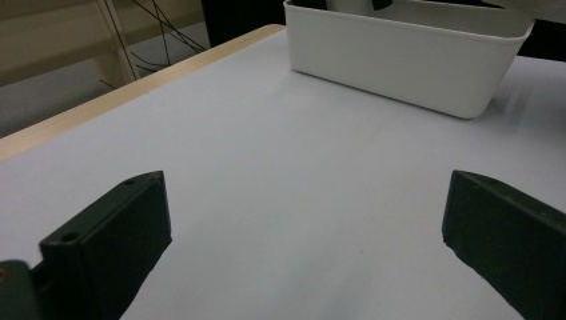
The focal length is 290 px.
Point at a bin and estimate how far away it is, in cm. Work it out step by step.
Position in the image: (401, 63)
Opposite edges: (288, 43), (509, 66)
Size in the image = sqrt((509 - 288)**2 + (66 - 43)**2) = 222 px
Real size ~ 26.2 cm
Depth = focal length * real size / size in the image = 290 * 26.2 / 222 = 34.2 cm
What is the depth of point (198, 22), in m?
1.722
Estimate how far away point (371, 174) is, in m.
0.278
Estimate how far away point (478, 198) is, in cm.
8.1
